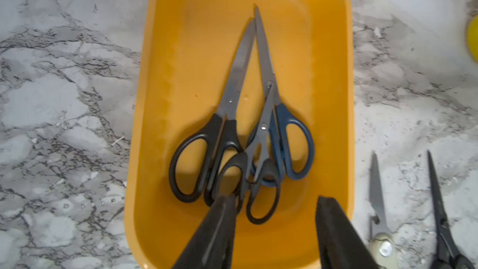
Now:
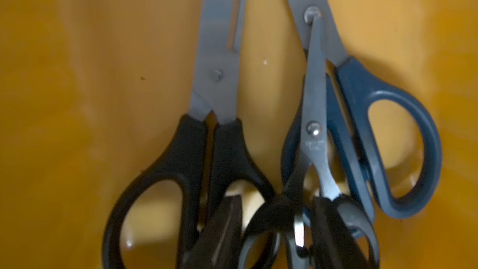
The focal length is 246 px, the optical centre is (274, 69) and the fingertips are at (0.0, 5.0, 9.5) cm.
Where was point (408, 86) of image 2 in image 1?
[303, 120]
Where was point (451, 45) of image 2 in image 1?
[318, 104]
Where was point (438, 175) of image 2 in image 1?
[312, 161]
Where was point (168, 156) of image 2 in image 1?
[205, 129]
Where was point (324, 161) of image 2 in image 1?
[265, 141]
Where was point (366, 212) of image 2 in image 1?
[280, 174]
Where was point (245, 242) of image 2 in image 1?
[226, 169]
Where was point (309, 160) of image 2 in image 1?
[259, 139]
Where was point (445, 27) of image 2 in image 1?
[317, 97]
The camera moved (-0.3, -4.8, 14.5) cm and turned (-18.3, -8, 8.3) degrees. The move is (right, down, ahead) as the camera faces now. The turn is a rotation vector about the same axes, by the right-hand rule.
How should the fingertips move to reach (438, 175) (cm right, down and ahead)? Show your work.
In image 1: (312, 161)
Lens distortion: small
Without the rotation = (312, 161) rotated by (18.3, 8, -8.3) degrees = (352, 72)
Parallax in y = 72 - 175 = -103 px
Pixels from centre = 72 - 69 = 3 px
Depth = (focal length * move down - pixels from centre * move ahead) / parallax = (246 * (-4.8) - 3 * 14.5) / (-103) = (-1180.8 - 43.5) / (-103) = -1224.3 / (-103) = 11.9 cm
Right of the camera: about 7.9 cm
Down from the camera: about 4.7 cm
Offset = (right, down, depth) - fingertips = (7.9, 4.7, 11.9) - (0.0, 5.0, 9.5) = (7.9, -0.3, 2.4) cm
Between the fingers? no
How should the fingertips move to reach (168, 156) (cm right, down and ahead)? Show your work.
In image 1: (205, 129)
Lens distortion: small
Without the rotation = (205, 129) rotated by (18.3, 8, -8.3) degrees = (246, 55)
Parallax in y = 55 - 156 = -101 px
Pixels from centre = 55 - 69 = -14 px
Depth = (focal length * move down - pixels from centre * move ahead) / parallax = (246 * (-4.8) - (-14) * 14.5) / (-101) = (-1180.8 - (-203)) / (-101) = -977.8 / (-101) = 9.7 cm
Right of the camera: about -4.2 cm
Down from the camera: about 3.2 cm
Offset = (right, down, depth) - fingertips = (-4.2, 3.2, 9.7) - (0.0, 5.0, 9.5) = (-4.2, -1.8, 0.2) cm
Between the fingers? maybe
